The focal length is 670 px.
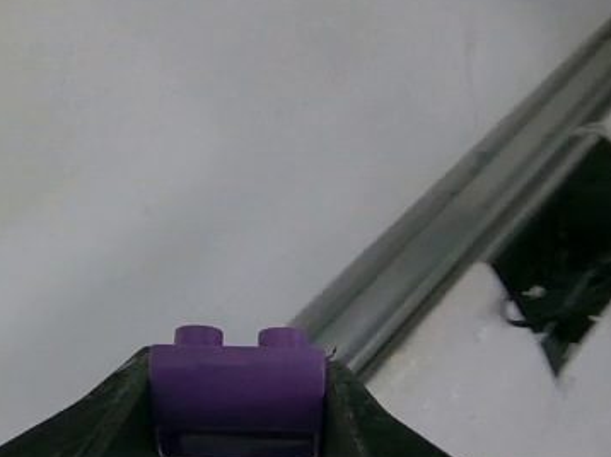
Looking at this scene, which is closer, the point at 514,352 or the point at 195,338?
the point at 195,338

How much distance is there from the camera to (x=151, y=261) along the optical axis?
1.272 ft

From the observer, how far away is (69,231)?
367 mm

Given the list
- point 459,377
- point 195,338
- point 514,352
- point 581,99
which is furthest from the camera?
point 581,99

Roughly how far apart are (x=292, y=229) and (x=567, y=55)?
0.347 metres

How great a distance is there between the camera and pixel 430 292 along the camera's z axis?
50.3cm

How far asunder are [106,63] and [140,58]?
0.073 feet

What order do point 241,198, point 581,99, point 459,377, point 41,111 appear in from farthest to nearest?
point 581,99, point 459,377, point 241,198, point 41,111

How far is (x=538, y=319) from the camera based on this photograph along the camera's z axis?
21.05 inches

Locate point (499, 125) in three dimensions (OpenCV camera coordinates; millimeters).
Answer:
(158, -83, 569)

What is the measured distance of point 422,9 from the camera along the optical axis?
54.5 centimetres

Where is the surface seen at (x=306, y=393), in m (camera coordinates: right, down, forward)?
(0.000, 0.031, 0.123)

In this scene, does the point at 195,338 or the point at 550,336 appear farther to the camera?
the point at 550,336

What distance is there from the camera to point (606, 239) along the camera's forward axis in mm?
523

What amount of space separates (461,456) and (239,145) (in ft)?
0.888

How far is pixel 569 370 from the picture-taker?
0.558 metres

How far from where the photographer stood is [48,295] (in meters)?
0.353

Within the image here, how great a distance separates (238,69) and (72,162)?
0.130 m

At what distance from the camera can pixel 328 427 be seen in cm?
11.8

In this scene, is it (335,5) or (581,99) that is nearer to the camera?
(335,5)

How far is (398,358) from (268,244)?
0.404ft

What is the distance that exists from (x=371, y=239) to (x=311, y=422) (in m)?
0.356

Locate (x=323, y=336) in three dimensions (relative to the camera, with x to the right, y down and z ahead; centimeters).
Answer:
(1.2, 7.3, 44.6)
